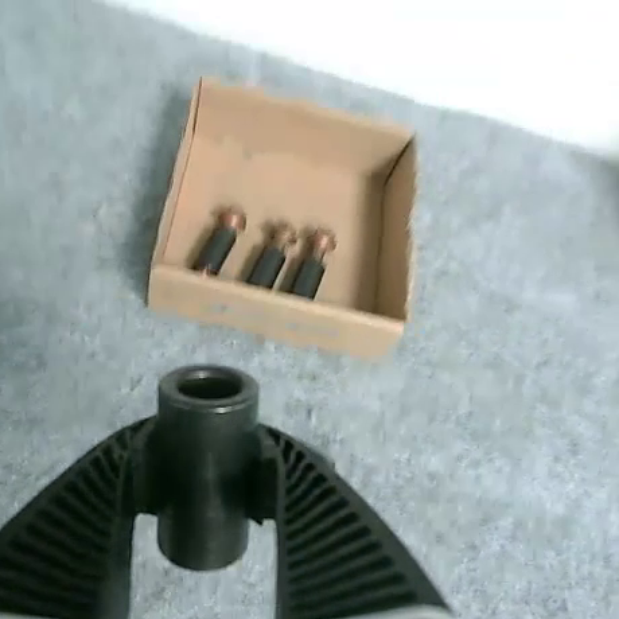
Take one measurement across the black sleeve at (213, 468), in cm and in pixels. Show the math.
True size ≈ 2.0 cm
Opposite edges: (144, 457), (253, 475)
Size in the image = √((253 - 144)² + (475 - 457)²) = 110 px
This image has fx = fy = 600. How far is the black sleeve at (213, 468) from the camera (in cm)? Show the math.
Depth = focal length · true size / size in the image = 600 · 2.0 / 110 = 10.9 cm
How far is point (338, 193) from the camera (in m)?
0.445
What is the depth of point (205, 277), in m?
0.342
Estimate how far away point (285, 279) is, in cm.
40.8
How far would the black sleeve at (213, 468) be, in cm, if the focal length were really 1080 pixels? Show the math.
Depth = focal length · true size / size in the image = 1080 · 2.0 / 110 = 19.6 cm
